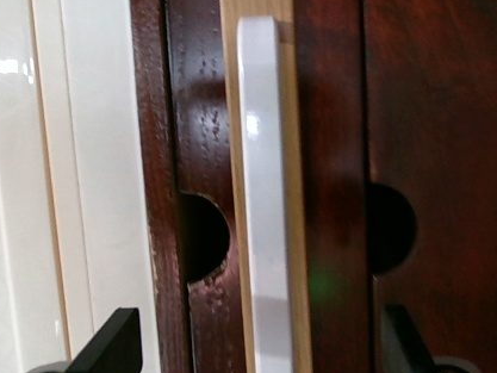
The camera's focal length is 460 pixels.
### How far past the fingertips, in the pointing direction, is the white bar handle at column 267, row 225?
approx. 0.7 centimeters

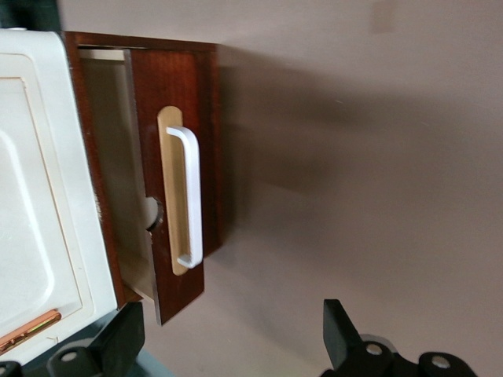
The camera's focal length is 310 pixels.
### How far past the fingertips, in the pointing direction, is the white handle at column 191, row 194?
approx. 21.0 centimeters

